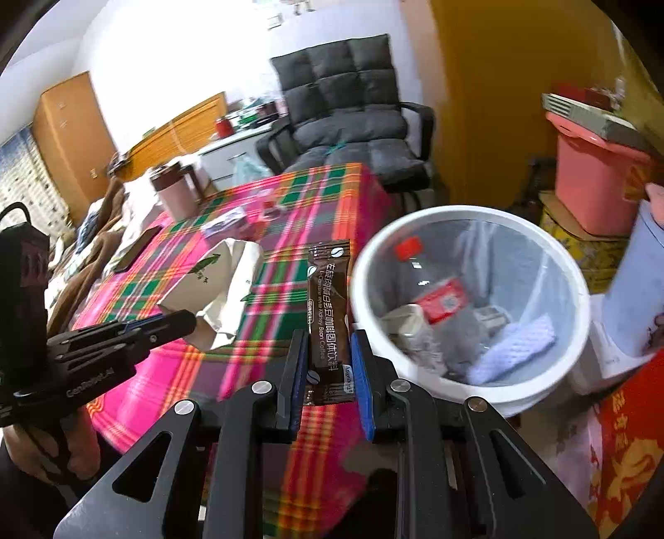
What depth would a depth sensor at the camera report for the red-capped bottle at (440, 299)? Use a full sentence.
The range from the camera to the red-capped bottle at (440, 299) is 23.4 centimeters.
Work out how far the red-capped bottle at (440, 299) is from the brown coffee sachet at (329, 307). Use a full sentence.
Between the red-capped bottle at (440, 299) and the brown coffee sachet at (329, 307), the distance is 15.5 centimeters.
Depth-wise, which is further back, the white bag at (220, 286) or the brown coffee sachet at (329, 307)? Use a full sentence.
Comparing how far the white bag at (220, 286) and the brown coffee sachet at (329, 307) are from the camera, the farther is the white bag.
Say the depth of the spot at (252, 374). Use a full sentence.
The range from the camera to the spot at (252, 374) is 19.6 centimeters.
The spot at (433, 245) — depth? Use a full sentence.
By my estimate, the spot at (433, 245) is 30.1 centimeters from the camera.
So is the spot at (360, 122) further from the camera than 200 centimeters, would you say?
No.
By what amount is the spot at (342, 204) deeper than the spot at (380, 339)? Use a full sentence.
The depth of the spot at (342, 204) minus the depth of the spot at (380, 339) comes out to 17.6 centimeters.
